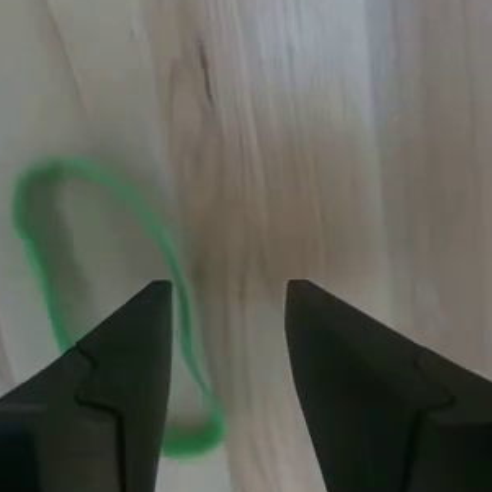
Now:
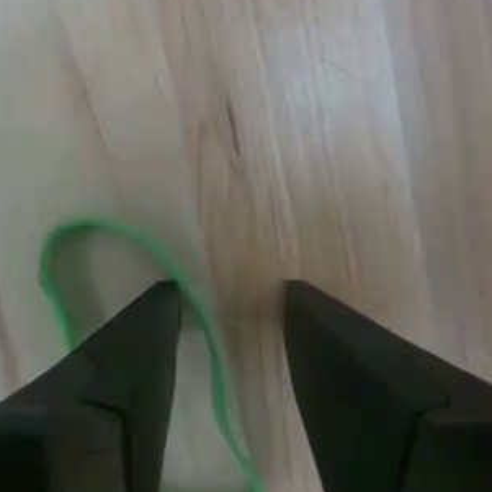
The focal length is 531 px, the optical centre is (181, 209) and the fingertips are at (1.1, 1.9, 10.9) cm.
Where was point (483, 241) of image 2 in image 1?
[434, 191]
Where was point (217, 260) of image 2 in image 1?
[187, 201]
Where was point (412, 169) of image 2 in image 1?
[373, 123]
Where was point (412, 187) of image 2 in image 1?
[377, 139]
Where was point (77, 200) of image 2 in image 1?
[50, 138]
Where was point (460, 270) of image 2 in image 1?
[412, 216]
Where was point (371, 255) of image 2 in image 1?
[331, 199]
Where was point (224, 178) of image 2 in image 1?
[196, 123]
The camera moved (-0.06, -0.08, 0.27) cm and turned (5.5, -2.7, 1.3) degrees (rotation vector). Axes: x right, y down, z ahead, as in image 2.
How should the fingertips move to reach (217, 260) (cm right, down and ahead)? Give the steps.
Same point in image 1: (187, 201)
Lens distortion: small
Without the rotation = (187, 201) rotated by (-5.5, 2.7, -1.3) degrees = (213, 252)
Shift in y = 252 − 260 = -8 px, too small to triangulate
Estimated depth ≈ 9.2 cm
Right of the camera = (x − centre x) × depth ÷ focal length = (217 − 181) × 9.2 ÷ 531 = 0.6 cm
Down from the camera = (y − centre y) × depth ÷ focal length = (260 − 209) × 9.2 ÷ 531 = 0.9 cm
Offset = (right, down, depth) − fingertips = (0.6, 0.9, 9.2) − (1.1, 1.9, 10.9) = (-0.5, -1.0, -1.7) cm
Between the fingers? maybe
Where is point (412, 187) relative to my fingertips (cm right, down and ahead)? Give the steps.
Same point in image 1: (377, 139)
Lens distortion: small
Without the rotation = (377, 139) rotated by (-5.5, 2.7, -1.3) degrees = (403, 185)
Shift in x = 403 − 412 = -9 px, too small to triangulate
Estimated depth ≈ 9.1 cm
Right of the camera = (x − centre x) × depth ÷ focal length = (412 − 181) × 9.1 ÷ 531 = 4.0 cm
Down from the camera = (y − centre y) × depth ÷ focal length = (187 − 209) × 9.1 ÷ 531 = -0.4 cm
Offset = (right, down, depth) − fingertips = (4.0, -0.4, 9.1) − (1.1, 1.9, 10.9) = (2.9, -2.3, -1.8) cm
Between the fingers? no
